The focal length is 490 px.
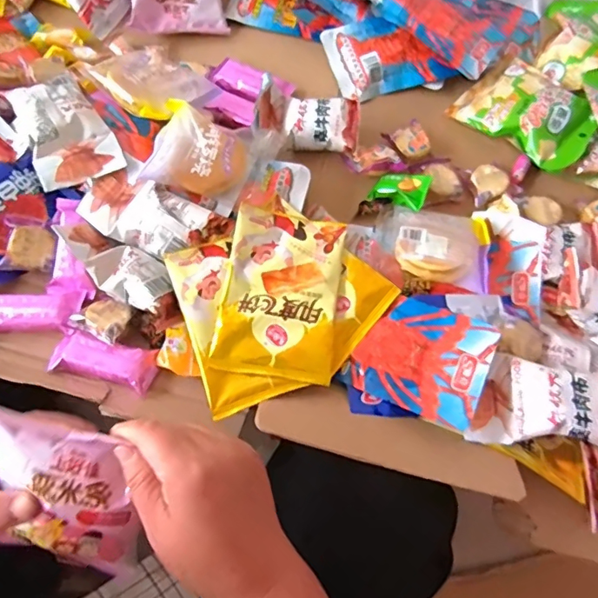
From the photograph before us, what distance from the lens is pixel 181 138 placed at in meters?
0.45

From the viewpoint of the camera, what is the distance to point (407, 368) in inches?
16.99

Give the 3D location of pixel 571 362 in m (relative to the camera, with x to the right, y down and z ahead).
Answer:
(0.251, 0.059, 0.463)

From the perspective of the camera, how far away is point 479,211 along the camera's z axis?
1.748 feet

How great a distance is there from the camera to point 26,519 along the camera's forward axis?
30.7 cm

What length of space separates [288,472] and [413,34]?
508 mm

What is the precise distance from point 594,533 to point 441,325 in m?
0.22

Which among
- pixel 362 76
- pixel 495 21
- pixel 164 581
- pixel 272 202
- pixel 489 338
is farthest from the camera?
pixel 495 21

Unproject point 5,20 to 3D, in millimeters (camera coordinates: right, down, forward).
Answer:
(-354, -336, 579)

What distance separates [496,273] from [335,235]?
0.583ft

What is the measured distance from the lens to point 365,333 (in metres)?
0.45

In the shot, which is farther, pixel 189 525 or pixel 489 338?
pixel 489 338

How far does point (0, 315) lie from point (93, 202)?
0.13 metres

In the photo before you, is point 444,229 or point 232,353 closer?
point 232,353

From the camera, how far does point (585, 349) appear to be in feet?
1.54

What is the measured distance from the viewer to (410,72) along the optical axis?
581mm

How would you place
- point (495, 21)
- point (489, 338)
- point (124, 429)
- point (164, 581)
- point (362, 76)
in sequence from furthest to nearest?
point (495, 21)
point (362, 76)
point (489, 338)
point (164, 581)
point (124, 429)

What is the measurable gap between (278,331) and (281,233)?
0.10 m

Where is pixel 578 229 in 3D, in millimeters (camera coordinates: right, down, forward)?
(283, -71, 508)

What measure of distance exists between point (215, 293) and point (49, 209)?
200 millimetres

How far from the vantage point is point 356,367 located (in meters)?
0.44

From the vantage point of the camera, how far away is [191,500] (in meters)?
0.29

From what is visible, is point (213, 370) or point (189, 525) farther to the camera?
point (213, 370)
